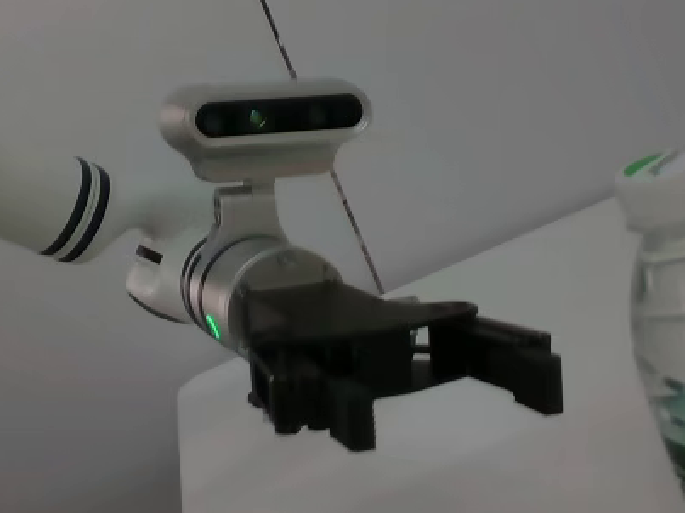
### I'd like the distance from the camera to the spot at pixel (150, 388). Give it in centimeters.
93.3 cm

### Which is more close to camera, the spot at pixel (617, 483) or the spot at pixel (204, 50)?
the spot at pixel (617, 483)

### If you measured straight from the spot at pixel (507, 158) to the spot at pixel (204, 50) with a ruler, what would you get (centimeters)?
28.5 cm

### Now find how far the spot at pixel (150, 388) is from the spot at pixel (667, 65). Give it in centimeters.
54.1 cm

